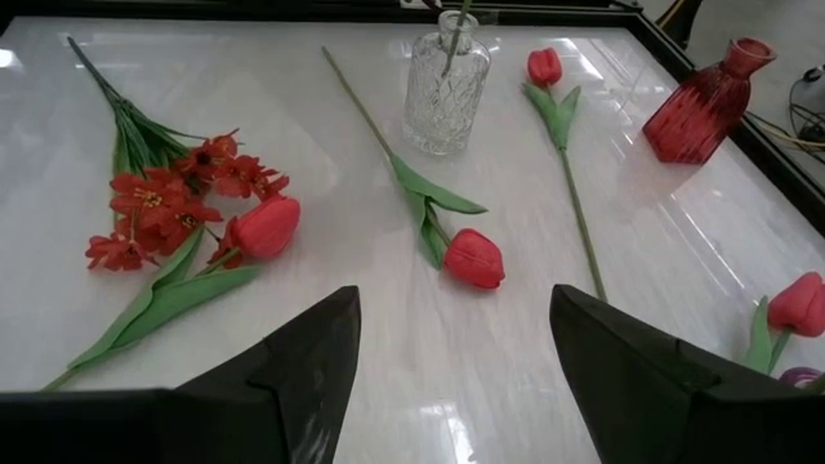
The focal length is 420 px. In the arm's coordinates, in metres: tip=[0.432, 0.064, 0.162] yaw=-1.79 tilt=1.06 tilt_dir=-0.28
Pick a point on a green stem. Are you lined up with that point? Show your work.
Green stem: at (423, 204)
Spot straight below the gripper: (407, 449)
Gap right in the image: about 0.007 m
Gap up in the image: about 0.166 m
Image right, in the arm's axes = (cos(yaw), sin(yaw)) = (cos(-1.79), sin(-1.79)) = (-0.217, -0.976)
Image up, in the arm's axes = (-sin(yaw), cos(yaw)) = (0.976, -0.217)
Move = gap right * image right + gap up * image up = 0.007 * (-0.217, -0.976) + 0.166 * (0.976, -0.217) = (0.160, -0.043) m
Goal = tip + move = (0.432, 0.064) + (0.160, -0.043) = (0.592, 0.021) m
Distance to move = sqrt(0.160^2 + (-0.043)^2) = 0.166 m
Lined up (within 0.02 m)? 0.166 >= 0.02, so no
